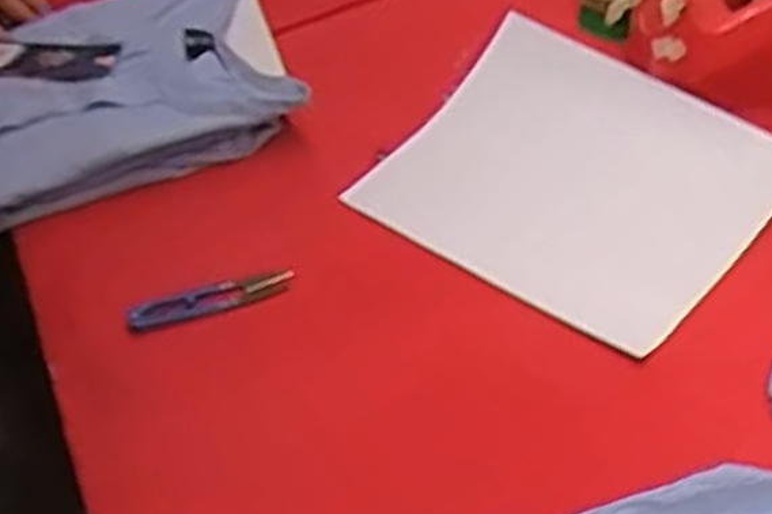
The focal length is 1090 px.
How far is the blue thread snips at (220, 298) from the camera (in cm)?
69.9
